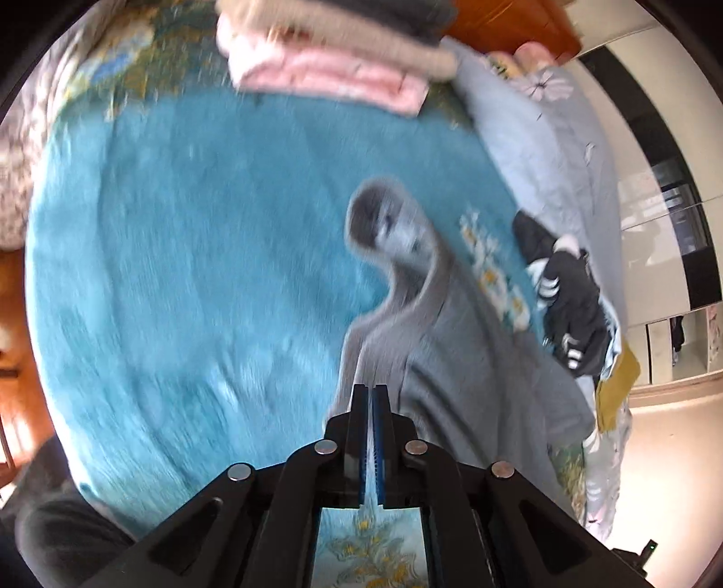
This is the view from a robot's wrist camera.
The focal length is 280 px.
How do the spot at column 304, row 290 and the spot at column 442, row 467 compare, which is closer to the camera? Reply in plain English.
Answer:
Depth-wise, of the spot at column 304, row 290 and the spot at column 442, row 467, the nearer is the spot at column 442, row 467.
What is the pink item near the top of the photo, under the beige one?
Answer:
It is a piece of folded pink fabric.
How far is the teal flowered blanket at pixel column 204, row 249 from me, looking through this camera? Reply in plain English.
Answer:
The distance from the camera to the teal flowered blanket at pixel column 204, row 249 is 17.3 centimetres.
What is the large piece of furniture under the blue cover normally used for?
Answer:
Sleeping or resting
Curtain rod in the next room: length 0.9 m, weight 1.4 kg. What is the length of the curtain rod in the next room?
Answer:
The curtain rod is 0.9 m long.
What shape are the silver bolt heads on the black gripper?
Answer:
Round
